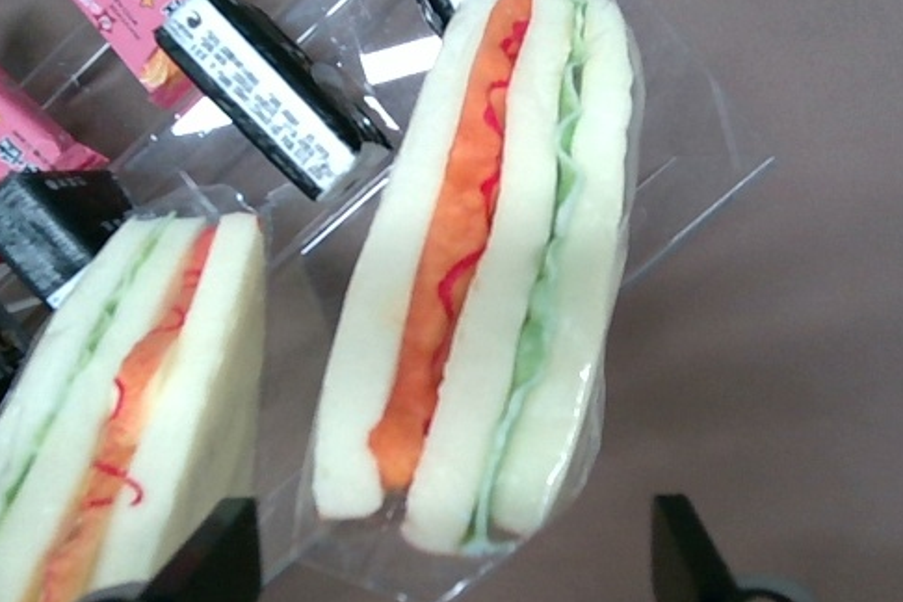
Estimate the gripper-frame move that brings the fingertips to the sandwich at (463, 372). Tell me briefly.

Move 2 millimeters right, 35 millimeters up and 17 millimeters back.

